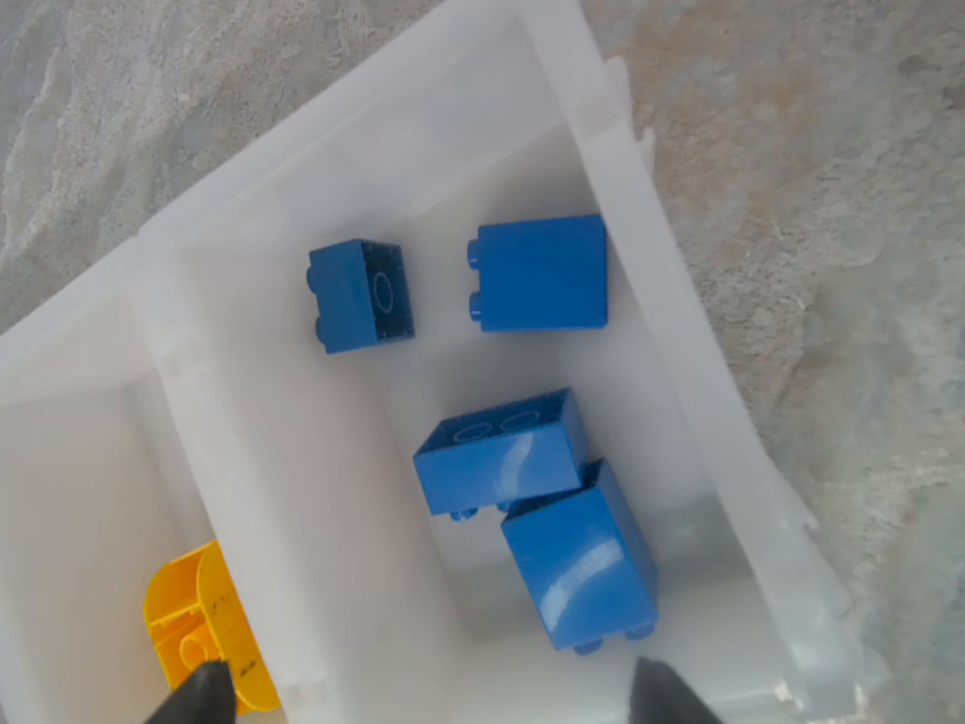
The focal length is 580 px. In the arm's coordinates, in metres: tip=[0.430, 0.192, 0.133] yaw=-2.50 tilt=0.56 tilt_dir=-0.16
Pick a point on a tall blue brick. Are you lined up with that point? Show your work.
Tall blue brick: at (581, 552)
Spot straight below the gripper: (539, 529)
Error right in the picture: about 0.013 m
Error up in the picture: about -0.005 m
Picture right, in the arm's axes = (cos(yaw), sin(yaw)) = (cos(-2.50), sin(-2.50)) = (-0.801, -0.598)
Picture up, in the arm's axes = (-sin(yaw), cos(yaw)) = (0.598, -0.801)
Move = error right * picture right + error up * picture up = 0.013 * (-0.801, -0.598) + (-0.005) * (0.598, -0.801) = (-0.013, -0.004) m
Target = tip + move = (0.430, 0.192) + (-0.013, -0.004) = (0.417, 0.188) m
Distance to move = sqrt((-0.013)^2 + (-0.004)^2) = 0.014 m
Lined up (within 0.02 m)? 0.014 < 0.02, so yes
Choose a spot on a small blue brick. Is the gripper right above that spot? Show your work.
Small blue brick: at (357, 273)
Spot straight below the gripper: (539, 529)
Error right in the picture: about -0.058 m
Error up in the picture: about 0.071 m
Picture right, in the arm's axes = (cos(yaw), sin(yaw)) = (cos(-2.50), sin(-2.50)) = (-0.801, -0.598)
Picture up, in the arm's axes = (-sin(yaw), cos(yaw)) = (0.598, -0.801)
Move = error right * picture right + error up * picture up = -0.058 * (-0.801, -0.598) + 0.071 * (0.598, -0.801) = (0.089, -0.022) m
Target = tip + move = (0.430, 0.192) + (0.089, -0.022) = (0.519, 0.170) m
Distance to move = sqrt(0.089^2 + (-0.022)^2) = 0.092 m
Lined up (within 0.02 m)? 0.092 >= 0.02, so no
